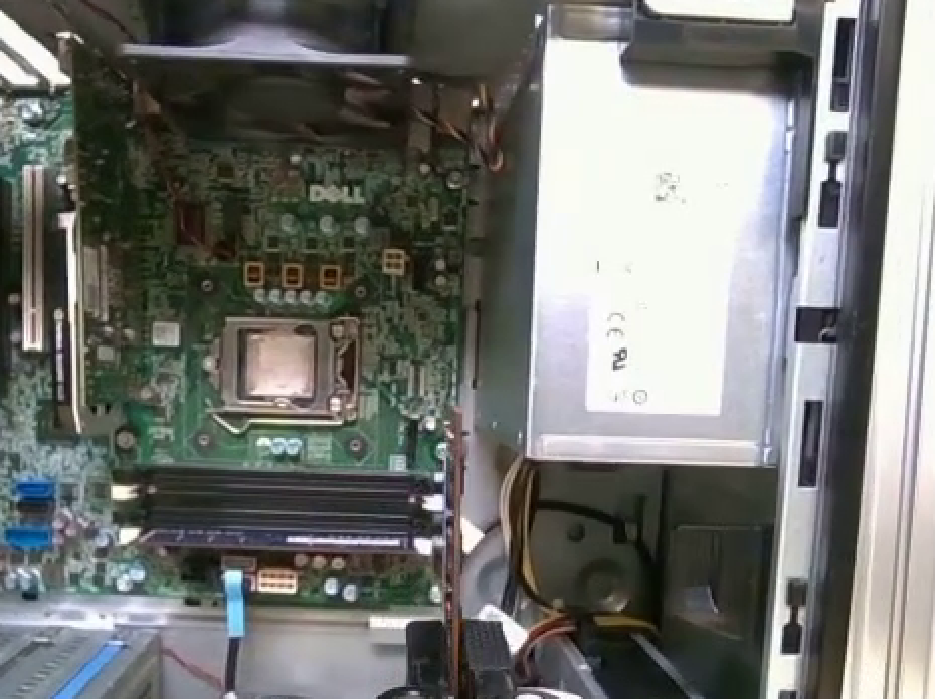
Do you know how wide the processor socket near [290, 368] is (cm)?
4.8 centimetres.
Give an estimate of the overall length of the processor socket near [290, 368]. In cm, please.
7.0 centimetres.
please estimate depth for the motherboard near [214, 326]
In cm, please.
39.1 centimetres.
From this vantage point, how far off is the processor socket near [290, 368] (cm)?
38.7 centimetres.
